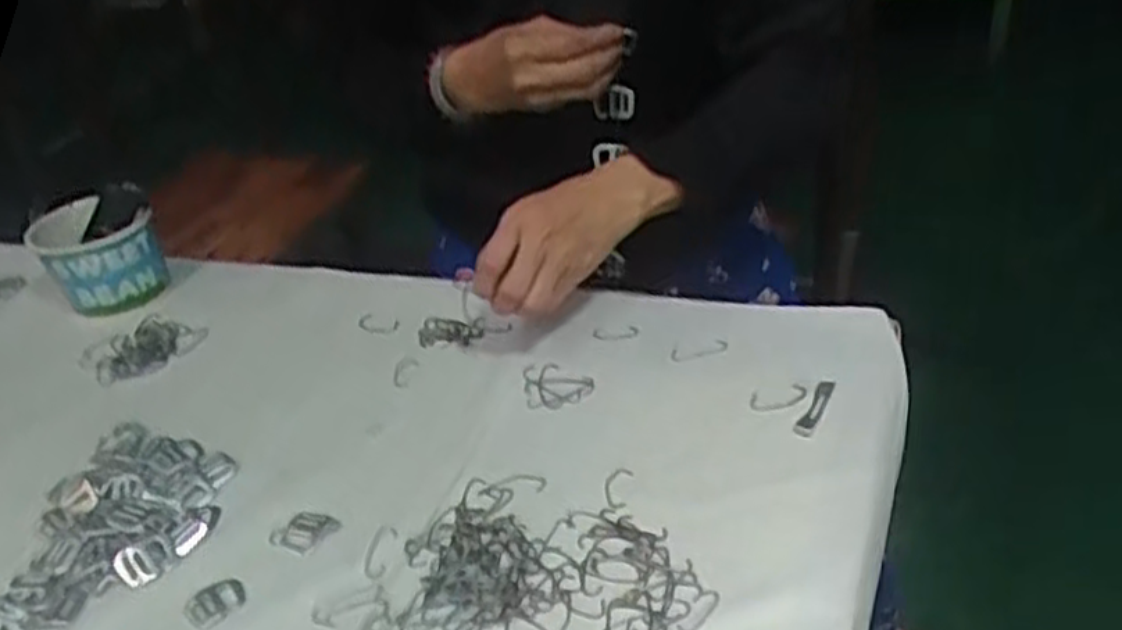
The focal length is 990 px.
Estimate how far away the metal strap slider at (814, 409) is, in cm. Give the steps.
Endpoints: (830, 381), (800, 436)
Actual size ≈ 4.1 cm
Apparent size = sqrt((830 - 800)^2 + (436 - 381)^2) = 63 px
Distance = focal length * actual size / apparent size = 990 * 4.1 / 63 = 64.4 cm
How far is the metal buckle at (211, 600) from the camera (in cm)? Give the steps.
Endpoints: (188, 621), (242, 583)
Actual size ≈ 3.8 cm
Apparent size = sqrt((242 - 188)^2 + (621 - 583)^2) = 66 px
Distance = focal length * actual size / apparent size = 990 * 3.8 / 66 = 57.0 cm
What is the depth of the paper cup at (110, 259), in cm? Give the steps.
Endpoints: (27, 250), (149, 209)
Actual size ≈ 10.6 cm
Apparent size = sqrt((149 - 27)^2 + (250 - 209)^2) = 129 px
Distance = focal length * actual size / apparent size = 990 * 10.6 / 129 = 81.3 cm
